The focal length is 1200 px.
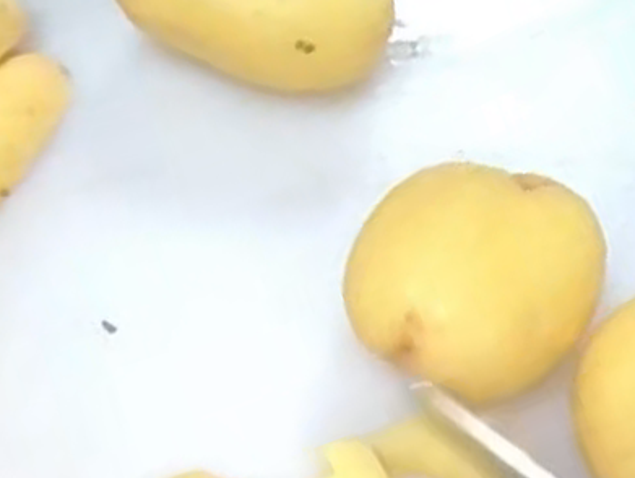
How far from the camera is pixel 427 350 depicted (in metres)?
0.465

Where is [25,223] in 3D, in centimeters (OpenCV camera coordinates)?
(-13.3, -0.7, 55.2)

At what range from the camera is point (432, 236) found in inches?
18.75

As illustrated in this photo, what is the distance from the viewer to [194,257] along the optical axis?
545 mm

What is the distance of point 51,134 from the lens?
1.889ft

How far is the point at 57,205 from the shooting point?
1.826 ft

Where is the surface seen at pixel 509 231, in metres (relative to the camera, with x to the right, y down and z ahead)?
(0.076, -0.003, 0.476)

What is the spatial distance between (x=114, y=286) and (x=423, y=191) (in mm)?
145

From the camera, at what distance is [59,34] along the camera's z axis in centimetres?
60.4

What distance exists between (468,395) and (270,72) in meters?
0.177

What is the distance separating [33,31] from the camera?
0.604 m

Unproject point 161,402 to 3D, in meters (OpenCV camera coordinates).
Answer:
(-0.067, 0.071, 0.515)

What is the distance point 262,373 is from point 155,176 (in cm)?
11.1

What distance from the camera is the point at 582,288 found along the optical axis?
0.492 meters

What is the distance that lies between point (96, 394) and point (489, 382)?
169 mm

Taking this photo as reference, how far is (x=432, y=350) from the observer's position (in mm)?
466

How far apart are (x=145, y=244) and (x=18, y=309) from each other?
63 mm

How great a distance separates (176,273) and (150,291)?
14 mm
